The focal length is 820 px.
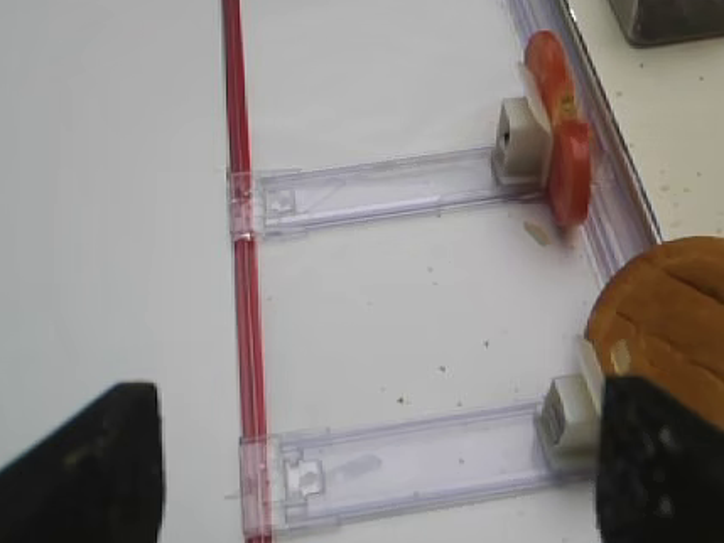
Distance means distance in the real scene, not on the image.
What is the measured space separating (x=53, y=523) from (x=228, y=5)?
17.34 inches

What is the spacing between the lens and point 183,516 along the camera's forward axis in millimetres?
325

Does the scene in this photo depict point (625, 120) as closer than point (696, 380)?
No

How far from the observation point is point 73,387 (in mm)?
357

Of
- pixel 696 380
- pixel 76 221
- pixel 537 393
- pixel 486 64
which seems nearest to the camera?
pixel 696 380

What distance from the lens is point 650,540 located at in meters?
0.102

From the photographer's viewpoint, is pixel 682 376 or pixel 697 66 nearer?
pixel 682 376

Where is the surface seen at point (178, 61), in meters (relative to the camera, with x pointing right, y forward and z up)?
(-0.102, 0.459, 0.117)

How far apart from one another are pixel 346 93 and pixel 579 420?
8.96 inches

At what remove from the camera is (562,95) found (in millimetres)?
364

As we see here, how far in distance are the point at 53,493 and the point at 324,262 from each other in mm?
302

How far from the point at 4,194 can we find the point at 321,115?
6.42 inches

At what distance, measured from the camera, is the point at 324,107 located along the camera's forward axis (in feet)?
1.439

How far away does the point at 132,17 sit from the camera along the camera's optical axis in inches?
18.83

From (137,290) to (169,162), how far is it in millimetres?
75

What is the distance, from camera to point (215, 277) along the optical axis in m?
0.383

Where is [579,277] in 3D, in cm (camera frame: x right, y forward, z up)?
(9.9, 37.5, -0.3)

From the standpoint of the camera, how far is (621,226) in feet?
1.253

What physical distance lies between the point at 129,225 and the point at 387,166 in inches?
5.10

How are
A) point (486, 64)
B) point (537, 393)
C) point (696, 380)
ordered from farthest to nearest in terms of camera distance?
1. point (486, 64)
2. point (537, 393)
3. point (696, 380)

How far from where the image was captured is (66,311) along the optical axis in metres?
0.376

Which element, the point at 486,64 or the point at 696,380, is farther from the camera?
the point at 486,64

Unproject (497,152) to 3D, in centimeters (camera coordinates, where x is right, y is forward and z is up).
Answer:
(6.5, 39.5, 5.7)
